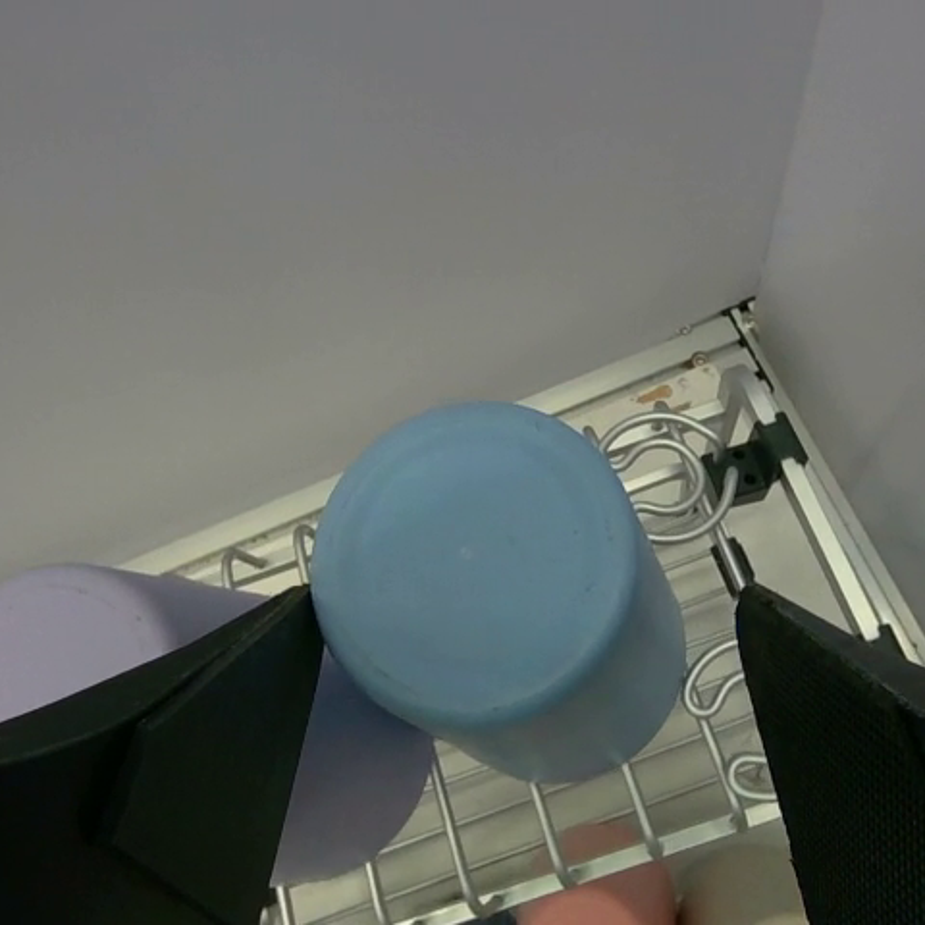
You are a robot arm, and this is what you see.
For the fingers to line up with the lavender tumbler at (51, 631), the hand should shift 8.9 centimetres left.
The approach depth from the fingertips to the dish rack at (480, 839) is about 4.1 centimetres.
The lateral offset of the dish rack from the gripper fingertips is 3.0 centimetres left.
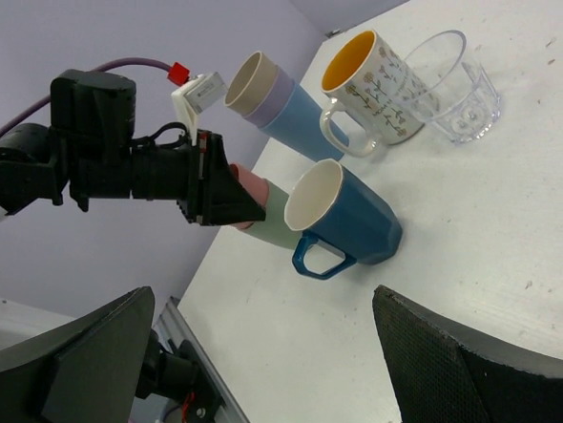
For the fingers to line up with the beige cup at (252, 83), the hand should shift 1.6 centimetres left.
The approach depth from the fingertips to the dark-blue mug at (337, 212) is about 15.6 centimetres.
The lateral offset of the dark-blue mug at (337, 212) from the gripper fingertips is 6.8 centimetres right.
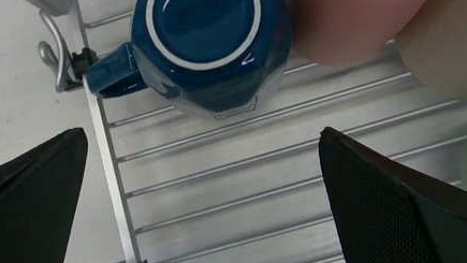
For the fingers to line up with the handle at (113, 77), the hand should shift 4.5 centimetres left.
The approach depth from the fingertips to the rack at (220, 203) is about 4.8 centimetres.
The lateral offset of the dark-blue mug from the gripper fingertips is 0.3 centimetres right.
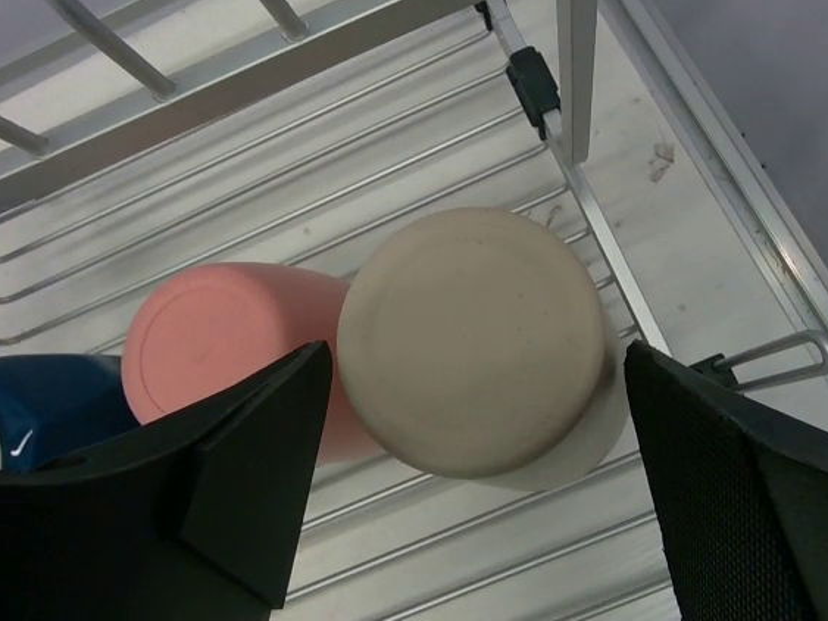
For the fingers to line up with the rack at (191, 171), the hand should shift 17.6 centimetres left.
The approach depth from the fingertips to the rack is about 19.4 centimetres.
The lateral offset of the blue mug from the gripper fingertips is 12.3 centimetres left.
